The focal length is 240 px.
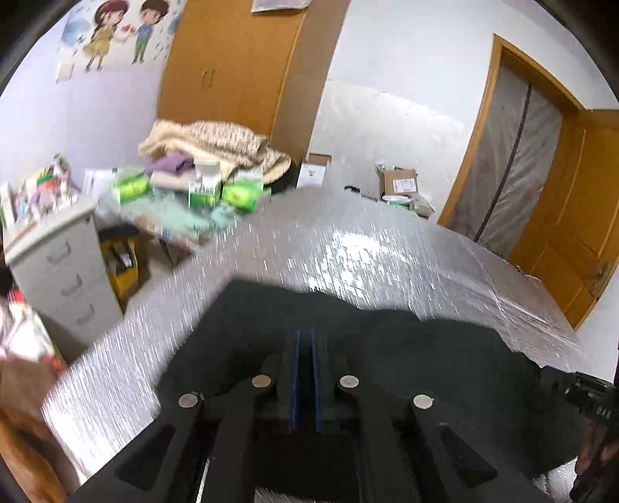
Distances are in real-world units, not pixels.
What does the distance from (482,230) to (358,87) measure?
136.3 cm

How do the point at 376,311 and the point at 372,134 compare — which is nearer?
the point at 376,311

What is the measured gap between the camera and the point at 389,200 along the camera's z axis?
1.198 metres

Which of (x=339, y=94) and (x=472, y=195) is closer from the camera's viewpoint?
(x=339, y=94)

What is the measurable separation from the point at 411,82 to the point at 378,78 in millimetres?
202

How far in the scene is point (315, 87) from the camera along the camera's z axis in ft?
3.427

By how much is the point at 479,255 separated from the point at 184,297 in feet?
2.141

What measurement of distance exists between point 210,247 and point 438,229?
56.1cm

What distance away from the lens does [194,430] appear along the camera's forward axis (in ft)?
0.173

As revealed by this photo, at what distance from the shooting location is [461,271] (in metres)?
0.390

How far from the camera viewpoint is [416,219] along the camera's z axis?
0.583 metres

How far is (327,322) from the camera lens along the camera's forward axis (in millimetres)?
187

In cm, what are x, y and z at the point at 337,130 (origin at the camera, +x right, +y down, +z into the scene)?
(19.1, -88.1, 128.4)

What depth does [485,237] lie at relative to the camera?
1.477 m

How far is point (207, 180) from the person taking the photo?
64.3 centimetres

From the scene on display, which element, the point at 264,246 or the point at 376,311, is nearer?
the point at 376,311

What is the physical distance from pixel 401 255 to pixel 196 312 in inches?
12.47

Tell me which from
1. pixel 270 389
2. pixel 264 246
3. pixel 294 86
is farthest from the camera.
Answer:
pixel 294 86

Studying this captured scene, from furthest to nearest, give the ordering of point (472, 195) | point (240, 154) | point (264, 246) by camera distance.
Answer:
point (472, 195) > point (240, 154) > point (264, 246)

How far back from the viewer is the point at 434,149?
1139 millimetres

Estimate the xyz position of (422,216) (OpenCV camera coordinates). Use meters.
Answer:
(0.632, -0.306, 1.172)

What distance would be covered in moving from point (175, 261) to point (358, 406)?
91.9cm

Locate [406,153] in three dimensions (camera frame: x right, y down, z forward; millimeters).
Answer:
(596, -711, 1217)
